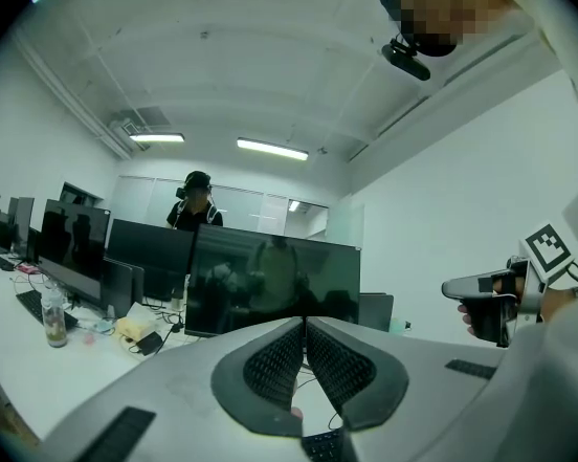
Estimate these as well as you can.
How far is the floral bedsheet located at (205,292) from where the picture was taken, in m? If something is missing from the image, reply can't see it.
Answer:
can't see it
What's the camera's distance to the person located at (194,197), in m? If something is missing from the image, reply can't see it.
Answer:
1.07m
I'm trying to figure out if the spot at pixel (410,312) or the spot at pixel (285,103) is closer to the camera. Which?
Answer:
The spot at pixel (410,312)
